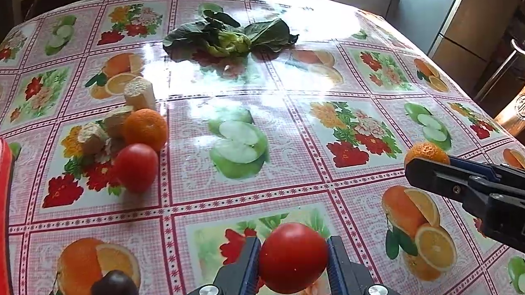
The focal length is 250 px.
the red tomato located at x=293, y=257 est. width:
30 mm
nearer of the leafy green vegetable located at x=231, y=34 and the red tomato located at x=293, y=257:
the red tomato
measured depth of the dark round fruit located at x=114, y=292:
96 mm
